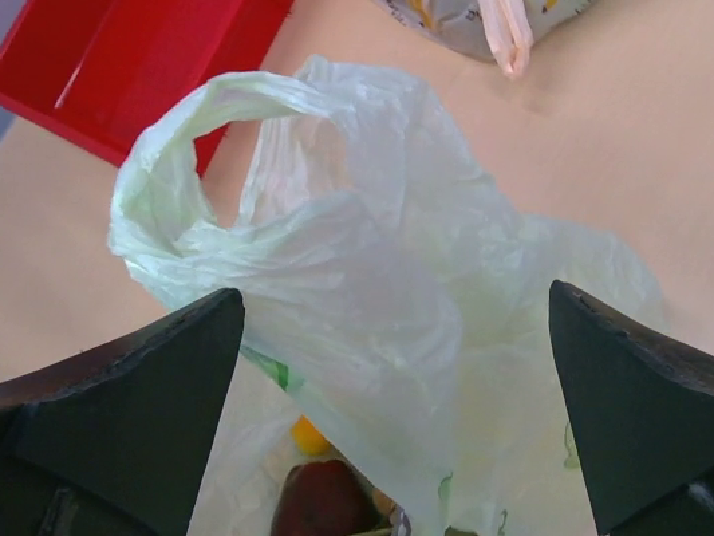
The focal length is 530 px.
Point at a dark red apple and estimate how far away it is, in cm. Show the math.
Position in the image: (323, 507)
Opposite edges: (279, 503), (371, 503)
Span in pixels = 371 - 279 = 92 px
Actual span ≈ 6.3 cm
Distance = focal length × actual span / span in pixels = 530 × 6.3 / 92 = 36.3 cm
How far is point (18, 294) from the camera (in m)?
0.594
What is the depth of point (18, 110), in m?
0.565
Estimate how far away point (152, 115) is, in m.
0.589
